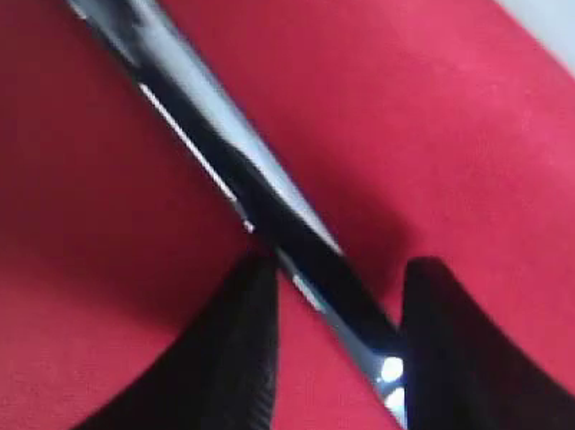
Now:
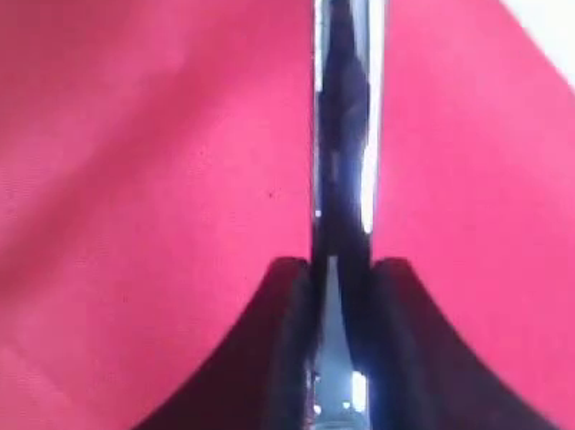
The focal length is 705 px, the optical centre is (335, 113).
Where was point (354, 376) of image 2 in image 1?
moved
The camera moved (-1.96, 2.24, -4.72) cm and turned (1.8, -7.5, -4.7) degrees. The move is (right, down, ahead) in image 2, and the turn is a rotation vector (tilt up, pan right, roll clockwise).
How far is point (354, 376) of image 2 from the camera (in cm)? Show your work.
Same point in image 1: it moved, so can't triangulate
Depth by eye: about 11.0 cm
